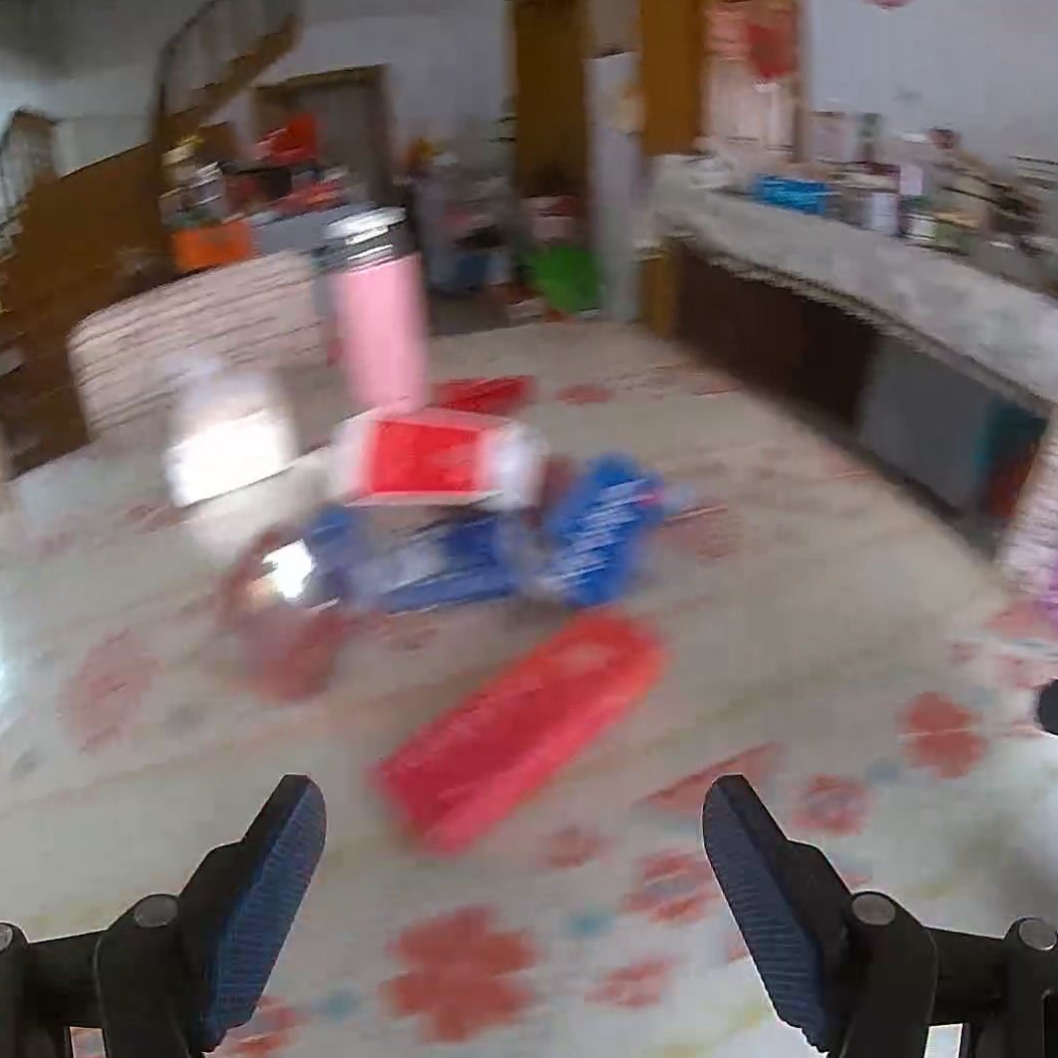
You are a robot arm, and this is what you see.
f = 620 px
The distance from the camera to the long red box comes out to 0.25 m.
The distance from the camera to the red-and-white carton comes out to 0.31 m.
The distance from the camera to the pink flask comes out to 0.46 m.
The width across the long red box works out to 0.05 m.
